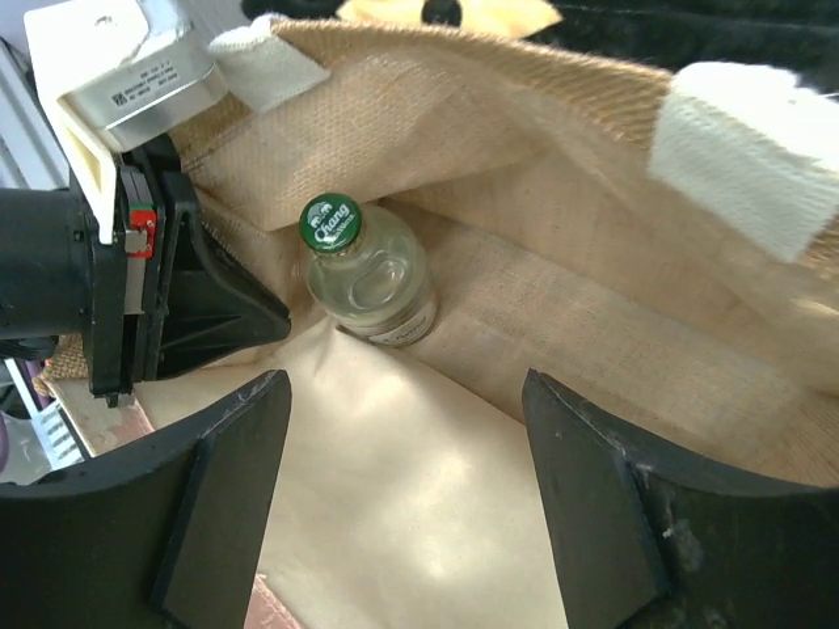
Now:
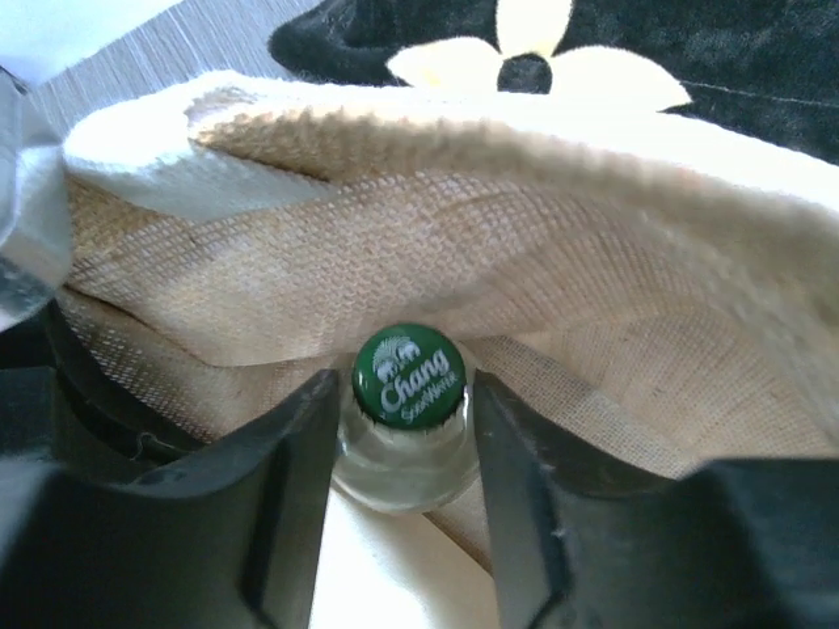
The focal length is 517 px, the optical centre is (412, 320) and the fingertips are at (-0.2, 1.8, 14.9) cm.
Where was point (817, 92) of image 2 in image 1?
[641, 4]
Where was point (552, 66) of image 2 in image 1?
[461, 2]
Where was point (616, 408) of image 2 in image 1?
[537, 258]
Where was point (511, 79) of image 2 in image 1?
[431, 13]
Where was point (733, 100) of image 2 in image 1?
[590, 15]
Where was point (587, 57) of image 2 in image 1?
out of view
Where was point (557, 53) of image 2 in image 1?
out of view
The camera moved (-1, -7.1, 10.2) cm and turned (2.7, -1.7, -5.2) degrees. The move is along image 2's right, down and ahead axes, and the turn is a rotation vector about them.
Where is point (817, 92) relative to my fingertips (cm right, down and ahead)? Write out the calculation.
Same point in image 1: (641, 4)
Lens distortion: small
Without the rotation = (641, 4) rotated by (-2.7, 1.7, 5.2) degrees = (680, 55)
Parallax in x = 680 − 817 = -137 px
Pixels from centre = 680 − 412 = 268 px
Depth = (focal length × move right − pixels from centre × move ahead) ÷ parallax = (517 × (-1) − 268 × 10.2) ÷ (-137) = (-517 − 2733.6) ÷ (-137) = -3250.6 ÷ (-137) = 23.7 cm
Right of the camera ≈ 18.8 cm
Down from the camera ≈ -10.6 cm
Offset = (right, down, depth) − fingertips = (18.8, -10.6, 23.7) − (-0.2, 1.8, 14.9) = (19.0, -12.4, 8.8) cm
Would the fingertips close on that exact spot? no
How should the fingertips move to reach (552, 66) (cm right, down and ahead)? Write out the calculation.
Same point in image 1: (461, 2)
Lens distortion: small
Without the rotation = (461, 2) rotated by (-2.7, 1.7, 5.2) degrees = (502, 40)
Parallax in x = 502 − 552 = -50 px
Pixels from centre = 502 − 412 = 90 px
Depth = (focal length × move right − pixels from centre × move ahead) ÷ parallax = (517 × (-1) − 90 × 10.2) ÷ (-50) = (-517 − 918) ÷ (-50) = -1435 ÷ (-50) = 28.7 cm
Right of the camera ≈ 7.9 cm
Down from the camera ≈ -14.3 cm
Offset = (right, down, depth) − fingertips = (7.9, -14.3, 28.7) − (-0.2, 1.8, 14.9) = (8.1, -16.1, 13.8) cm
Would the fingertips close on that exact spot? no
